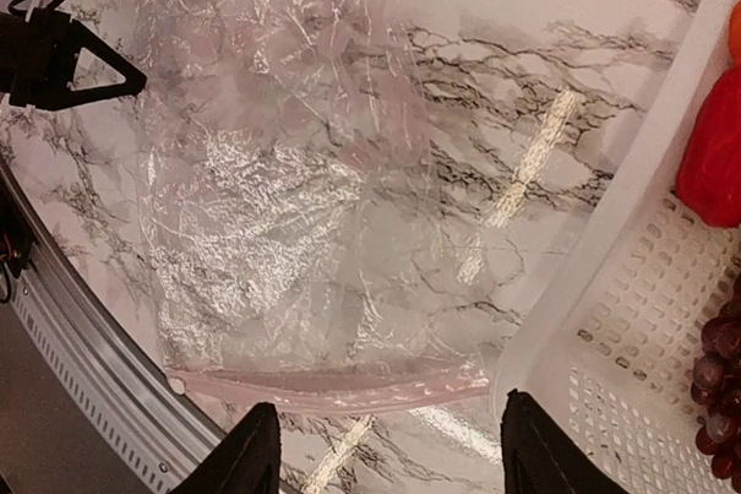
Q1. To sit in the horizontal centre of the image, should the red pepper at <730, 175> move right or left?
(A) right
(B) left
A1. B

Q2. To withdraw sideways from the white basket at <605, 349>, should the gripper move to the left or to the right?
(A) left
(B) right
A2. A

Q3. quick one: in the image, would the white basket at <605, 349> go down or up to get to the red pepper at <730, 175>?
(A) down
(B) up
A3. B

